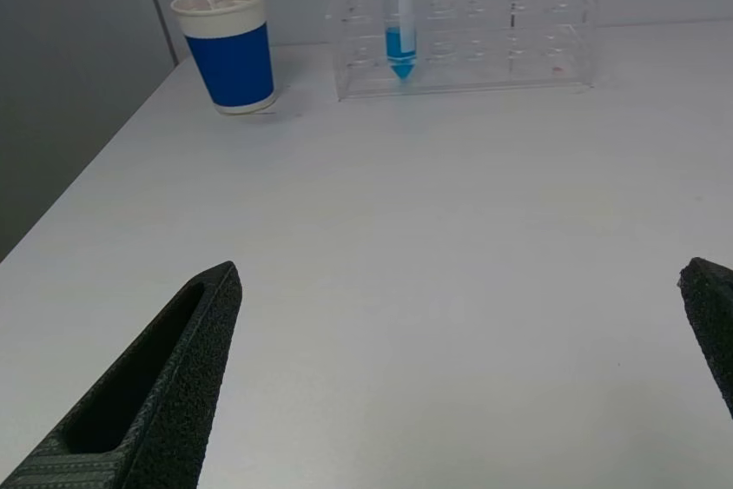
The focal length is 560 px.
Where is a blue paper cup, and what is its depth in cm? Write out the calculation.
Location: (226, 29)
Endpoints: (194, 58), (268, 43)
Apparent size = √((268 − 194)² + (58 − 43)²) = 76 px
True size ≈ 6.5 cm
Depth = focal length × true size / apparent size = 560 × 6.5 / 76 = 47.9 cm
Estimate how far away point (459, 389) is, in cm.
26.5
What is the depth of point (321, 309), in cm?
31.3
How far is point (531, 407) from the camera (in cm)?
25.5
